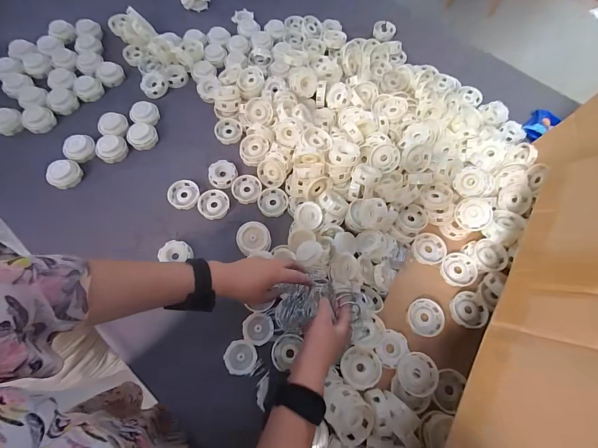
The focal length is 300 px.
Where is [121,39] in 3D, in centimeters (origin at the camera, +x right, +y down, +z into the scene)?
(-43.6, -45.4, 74.0)

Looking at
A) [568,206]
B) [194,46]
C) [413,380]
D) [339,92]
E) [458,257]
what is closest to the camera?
[568,206]

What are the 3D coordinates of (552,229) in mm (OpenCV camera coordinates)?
(320, 7, 380)

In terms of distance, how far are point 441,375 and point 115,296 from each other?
0.481 metres

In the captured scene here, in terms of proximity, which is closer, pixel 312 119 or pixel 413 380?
pixel 413 380

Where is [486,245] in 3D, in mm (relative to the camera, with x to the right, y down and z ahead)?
(345, 40, 553)

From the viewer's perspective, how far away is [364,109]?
63.7 centimetres

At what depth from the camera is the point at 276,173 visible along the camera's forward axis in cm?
61.7

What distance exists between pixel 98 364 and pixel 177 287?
0.741 meters

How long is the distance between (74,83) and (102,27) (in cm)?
18.2

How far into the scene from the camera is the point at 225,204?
2.014 ft

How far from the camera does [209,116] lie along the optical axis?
688 mm

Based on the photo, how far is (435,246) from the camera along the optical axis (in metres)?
0.575

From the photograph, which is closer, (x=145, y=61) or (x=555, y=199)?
(x=555, y=199)

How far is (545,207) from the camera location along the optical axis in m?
0.405

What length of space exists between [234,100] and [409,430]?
2.220ft

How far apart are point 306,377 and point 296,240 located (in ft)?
0.835

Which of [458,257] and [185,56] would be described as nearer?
[458,257]

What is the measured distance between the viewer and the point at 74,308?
29.0cm

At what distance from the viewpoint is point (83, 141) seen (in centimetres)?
62.6

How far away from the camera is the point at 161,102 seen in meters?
0.711

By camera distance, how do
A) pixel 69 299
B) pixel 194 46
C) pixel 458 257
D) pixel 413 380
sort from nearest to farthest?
1. pixel 69 299
2. pixel 413 380
3. pixel 458 257
4. pixel 194 46

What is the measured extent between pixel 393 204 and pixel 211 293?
1.220ft
